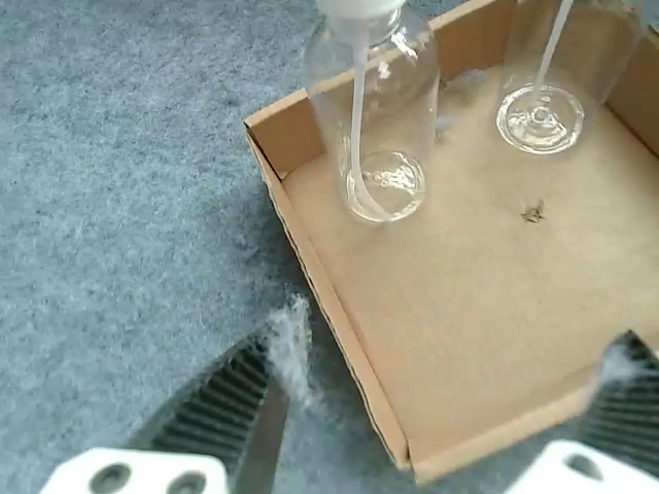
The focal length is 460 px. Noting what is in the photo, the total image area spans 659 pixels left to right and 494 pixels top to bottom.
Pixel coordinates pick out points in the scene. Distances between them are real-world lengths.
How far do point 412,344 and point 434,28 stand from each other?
0.425ft

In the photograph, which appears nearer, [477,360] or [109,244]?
[477,360]

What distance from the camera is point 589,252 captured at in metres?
0.186

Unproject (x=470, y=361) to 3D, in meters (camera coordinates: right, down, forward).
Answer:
(0.055, 0.046, 0.182)

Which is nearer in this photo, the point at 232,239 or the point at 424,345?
the point at 424,345

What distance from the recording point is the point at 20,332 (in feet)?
0.754

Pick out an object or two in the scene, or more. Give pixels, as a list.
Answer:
- capped bottle (376, 114)

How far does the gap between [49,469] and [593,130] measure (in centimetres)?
27.8

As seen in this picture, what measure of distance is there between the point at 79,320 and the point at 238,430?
171 mm

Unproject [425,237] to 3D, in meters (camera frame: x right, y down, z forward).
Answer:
(0.042, -0.003, 0.201)

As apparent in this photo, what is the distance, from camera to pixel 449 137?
0.702ft

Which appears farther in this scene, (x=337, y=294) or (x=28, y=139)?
(x=28, y=139)

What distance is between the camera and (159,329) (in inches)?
8.45

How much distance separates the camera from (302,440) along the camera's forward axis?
186 millimetres

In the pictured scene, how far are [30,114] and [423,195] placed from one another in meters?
0.240

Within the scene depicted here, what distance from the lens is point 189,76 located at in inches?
10.35

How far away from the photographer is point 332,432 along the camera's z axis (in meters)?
0.185

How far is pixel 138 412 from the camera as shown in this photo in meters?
0.203
